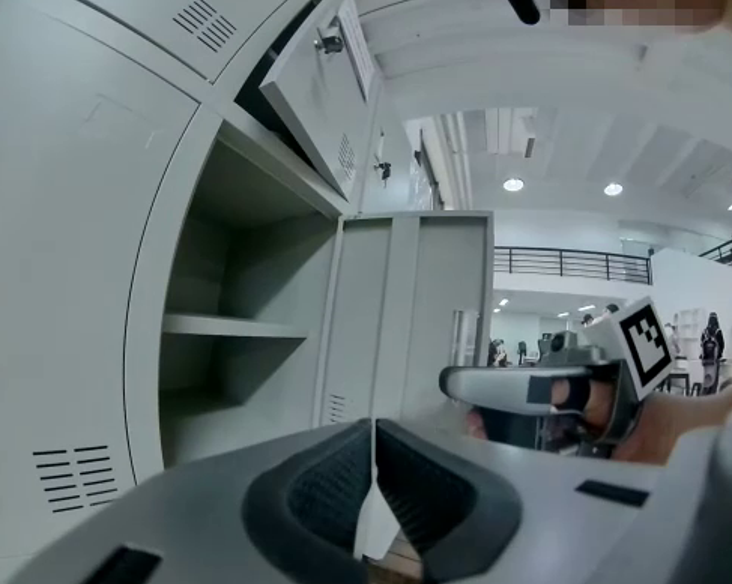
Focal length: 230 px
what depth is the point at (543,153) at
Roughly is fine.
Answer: about 3707 mm
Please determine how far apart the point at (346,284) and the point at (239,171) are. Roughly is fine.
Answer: about 250 mm
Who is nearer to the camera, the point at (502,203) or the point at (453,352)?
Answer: the point at (453,352)
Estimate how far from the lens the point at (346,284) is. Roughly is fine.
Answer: about 395 mm
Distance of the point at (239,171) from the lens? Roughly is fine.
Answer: about 300 mm
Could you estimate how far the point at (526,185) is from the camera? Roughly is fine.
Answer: about 4742 mm
